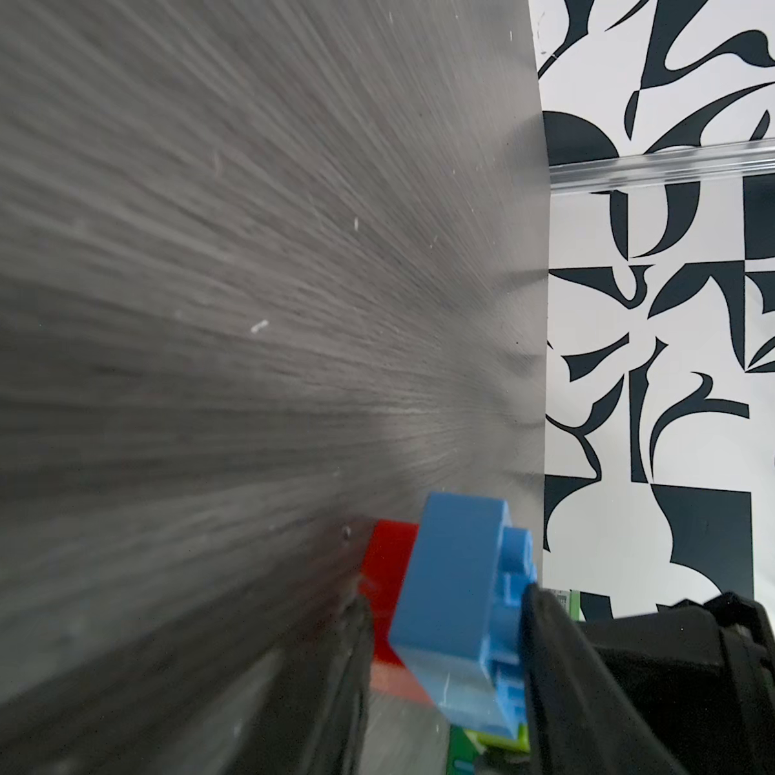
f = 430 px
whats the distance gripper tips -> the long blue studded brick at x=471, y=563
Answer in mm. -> Approximately 17 millimeters
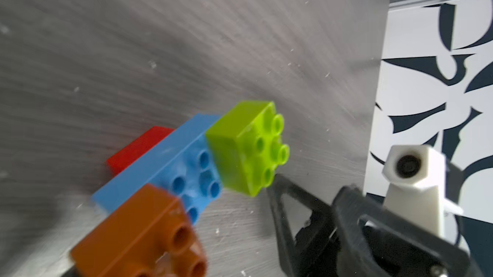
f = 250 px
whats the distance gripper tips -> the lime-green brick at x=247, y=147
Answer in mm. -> Approximately 45 millimeters
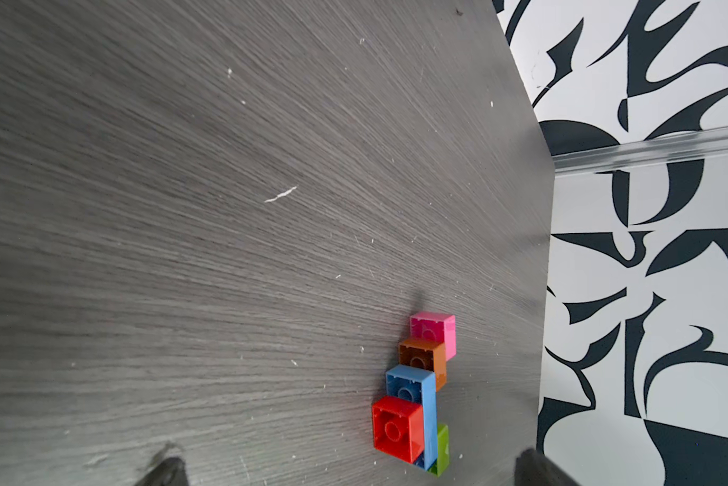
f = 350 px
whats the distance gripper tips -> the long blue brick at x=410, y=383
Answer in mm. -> Approximately 173 millimeters
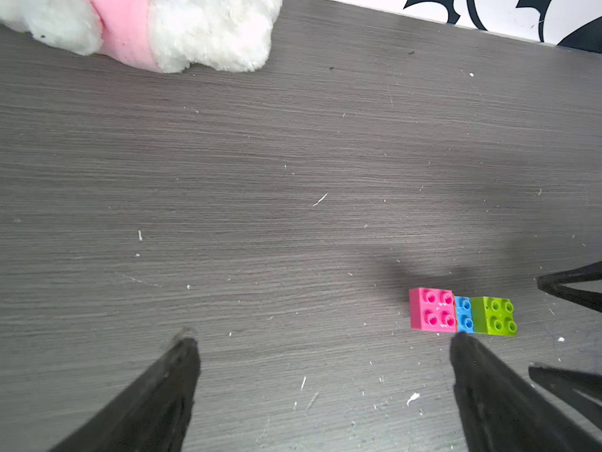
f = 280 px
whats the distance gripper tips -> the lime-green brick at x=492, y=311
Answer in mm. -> Approximately 240 millimeters
